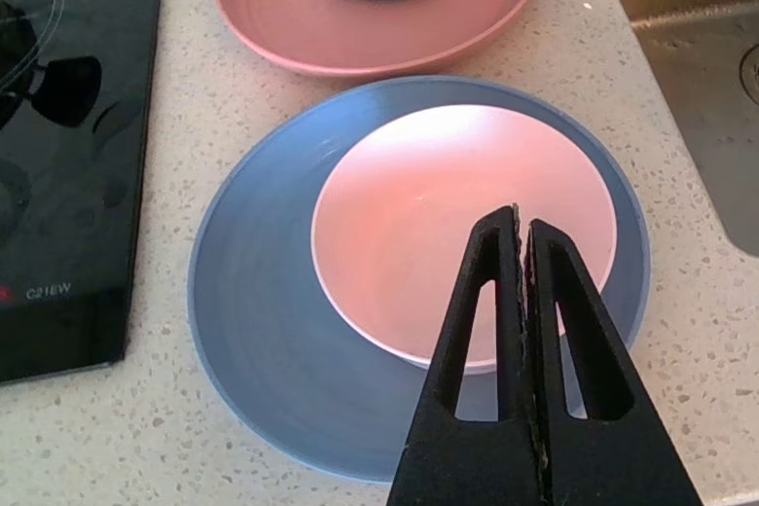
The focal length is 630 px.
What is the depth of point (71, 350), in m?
0.282
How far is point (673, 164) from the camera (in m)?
0.317
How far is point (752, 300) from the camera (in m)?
0.280
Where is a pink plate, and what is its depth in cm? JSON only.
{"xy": [458, 160], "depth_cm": 28.4}
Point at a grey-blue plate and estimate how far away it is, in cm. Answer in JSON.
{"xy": [320, 390], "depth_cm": 26.1}
